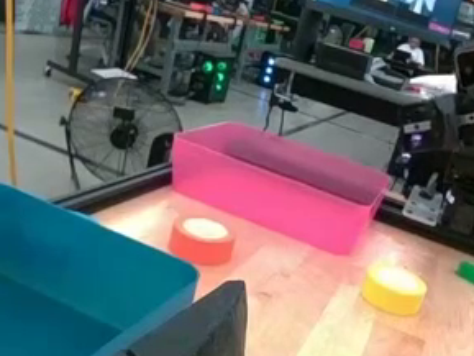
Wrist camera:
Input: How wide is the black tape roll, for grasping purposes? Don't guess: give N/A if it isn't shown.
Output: N/A
